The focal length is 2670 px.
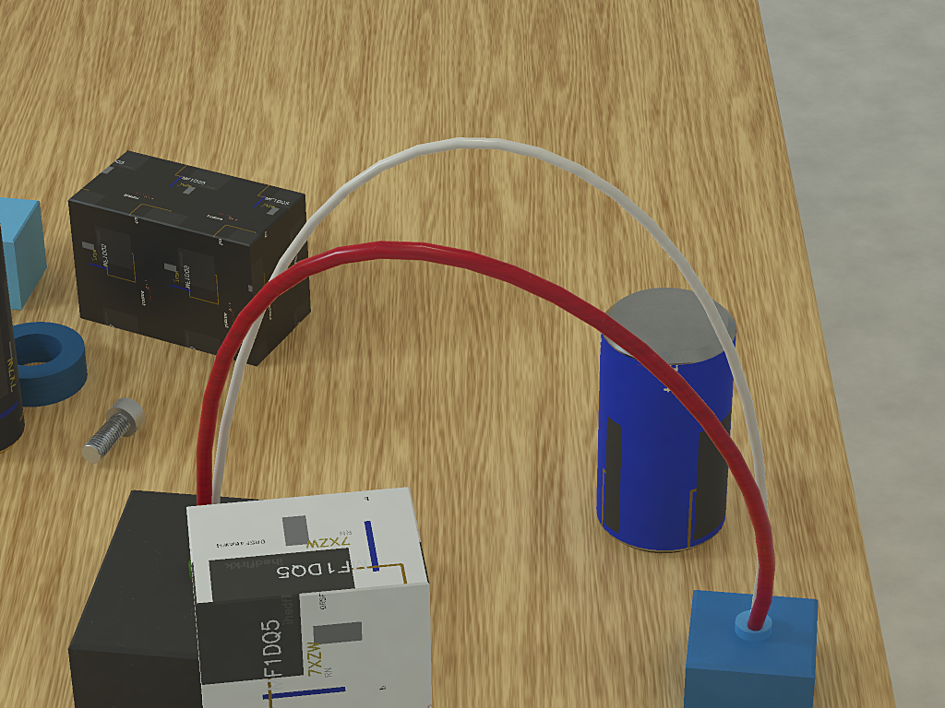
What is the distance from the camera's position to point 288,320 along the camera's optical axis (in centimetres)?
151.1

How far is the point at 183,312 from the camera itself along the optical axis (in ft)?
4.898

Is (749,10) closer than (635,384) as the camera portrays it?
No

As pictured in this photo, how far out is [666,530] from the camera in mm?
1333

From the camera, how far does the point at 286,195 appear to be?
1.489m

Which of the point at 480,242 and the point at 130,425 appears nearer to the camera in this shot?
the point at 130,425

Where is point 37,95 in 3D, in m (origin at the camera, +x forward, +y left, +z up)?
(1.759, 0.287, 0.170)

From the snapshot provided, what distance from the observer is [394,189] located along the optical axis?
1653mm

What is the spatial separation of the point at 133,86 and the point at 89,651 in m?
0.628

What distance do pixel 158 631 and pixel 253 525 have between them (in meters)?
0.153

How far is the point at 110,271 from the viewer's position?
150.2cm

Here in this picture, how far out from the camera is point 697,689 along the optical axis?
123.4 cm

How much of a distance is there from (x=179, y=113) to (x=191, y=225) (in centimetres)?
28.9

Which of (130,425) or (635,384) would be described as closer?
(635,384)

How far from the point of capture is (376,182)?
5.445ft

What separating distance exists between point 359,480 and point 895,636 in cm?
100.1

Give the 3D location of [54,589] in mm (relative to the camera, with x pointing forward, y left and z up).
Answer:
(1325, 207, -117)

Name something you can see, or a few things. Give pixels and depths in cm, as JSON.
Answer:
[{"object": "box", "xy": [185, 253], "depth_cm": 146.9}, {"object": "can", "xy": [653, 431], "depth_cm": 130.1}]
